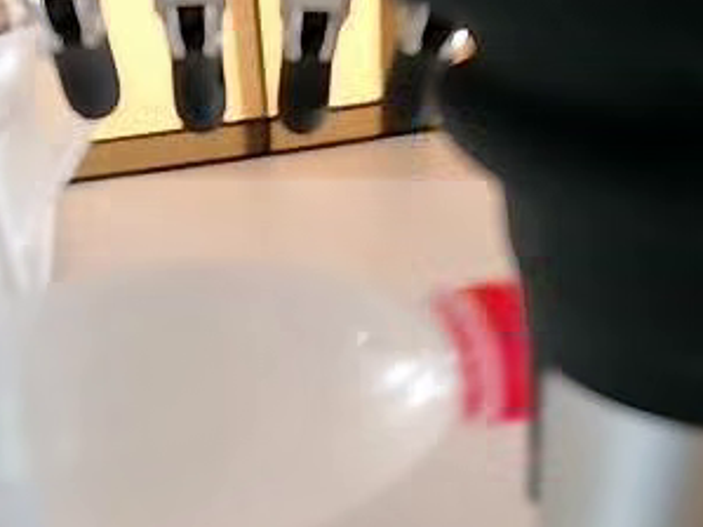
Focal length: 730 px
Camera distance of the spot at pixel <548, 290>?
67 mm.
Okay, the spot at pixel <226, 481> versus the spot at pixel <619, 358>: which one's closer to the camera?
The spot at pixel <619, 358>.
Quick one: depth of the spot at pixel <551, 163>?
59 mm.
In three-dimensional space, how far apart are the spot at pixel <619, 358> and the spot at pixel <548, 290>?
8 mm.
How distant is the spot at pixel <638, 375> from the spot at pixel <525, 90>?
25 mm.
